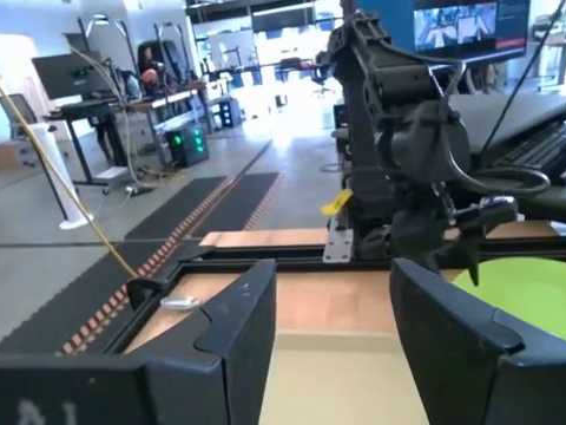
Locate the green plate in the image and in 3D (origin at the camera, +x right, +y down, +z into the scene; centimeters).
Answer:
(563, 300), at (40.3, 12.7, 52.5)

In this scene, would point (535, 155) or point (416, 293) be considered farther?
point (535, 155)

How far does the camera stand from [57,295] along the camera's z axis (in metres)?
2.25

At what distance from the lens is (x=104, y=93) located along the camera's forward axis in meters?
3.88

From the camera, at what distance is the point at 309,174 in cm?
368.8

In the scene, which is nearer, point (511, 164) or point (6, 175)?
point (511, 164)

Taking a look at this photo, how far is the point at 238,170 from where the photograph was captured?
4.12 meters

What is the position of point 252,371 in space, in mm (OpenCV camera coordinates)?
(-6, 33, 79)

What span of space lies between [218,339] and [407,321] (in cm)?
5.0

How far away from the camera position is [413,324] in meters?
0.09

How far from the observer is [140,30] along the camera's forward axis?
4921 millimetres

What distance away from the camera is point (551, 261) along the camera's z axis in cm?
57.5

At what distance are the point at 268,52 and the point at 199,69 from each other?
94.7 centimetres

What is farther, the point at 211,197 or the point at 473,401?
the point at 211,197

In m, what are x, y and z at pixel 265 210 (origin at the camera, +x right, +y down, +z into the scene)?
(-0.128, -0.012, 2.966)

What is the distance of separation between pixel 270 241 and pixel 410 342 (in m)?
0.72

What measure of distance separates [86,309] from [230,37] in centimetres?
404.4

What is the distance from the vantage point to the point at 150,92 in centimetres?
444.3
